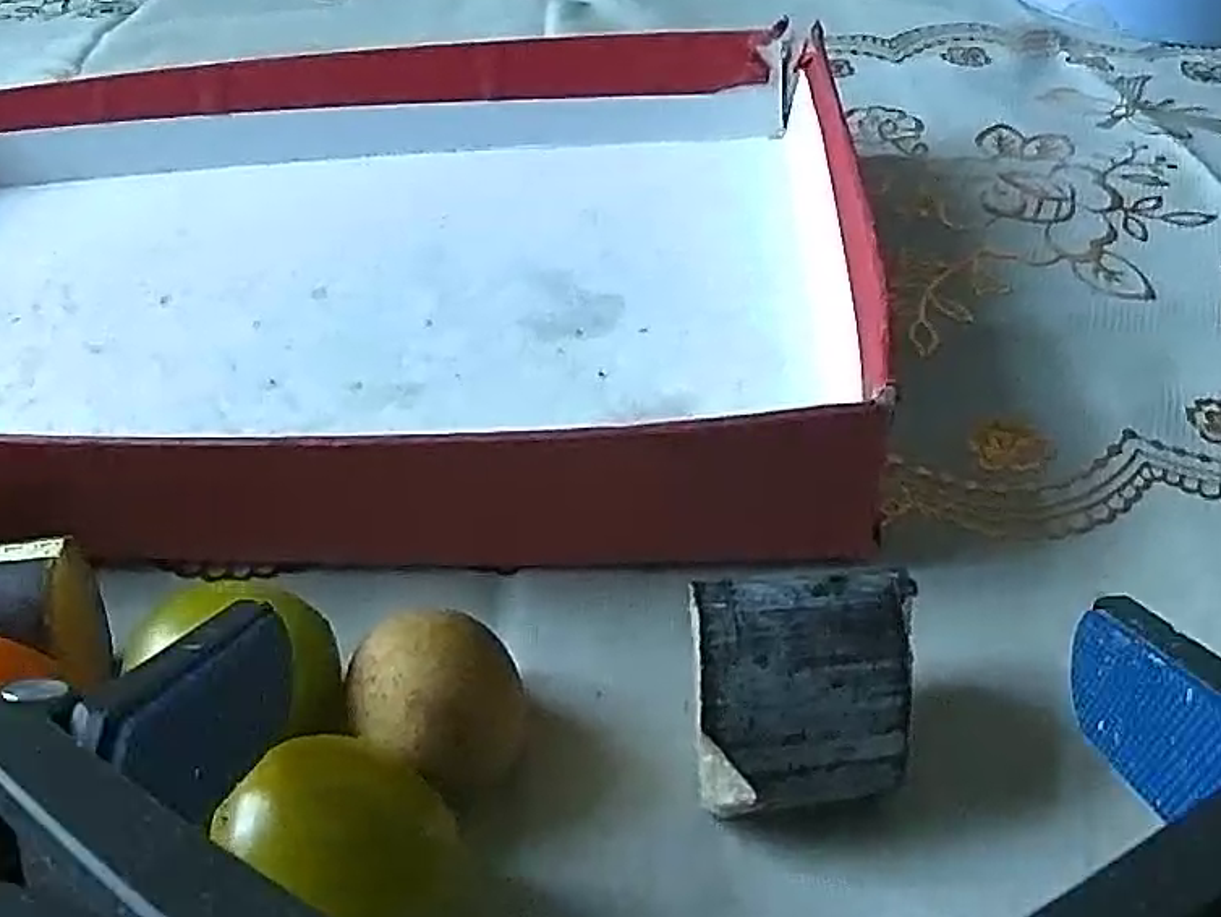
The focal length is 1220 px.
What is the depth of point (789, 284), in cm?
30.1
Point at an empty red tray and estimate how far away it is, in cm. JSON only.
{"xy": [243, 501], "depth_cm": 20.5}
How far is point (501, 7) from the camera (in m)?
0.505
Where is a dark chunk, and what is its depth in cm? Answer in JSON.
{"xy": [805, 687], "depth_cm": 16.0}
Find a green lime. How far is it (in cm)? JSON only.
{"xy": [340, 825], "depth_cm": 14.2}
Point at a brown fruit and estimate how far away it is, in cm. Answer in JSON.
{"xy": [438, 695], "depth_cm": 16.7}
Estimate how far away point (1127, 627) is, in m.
0.118
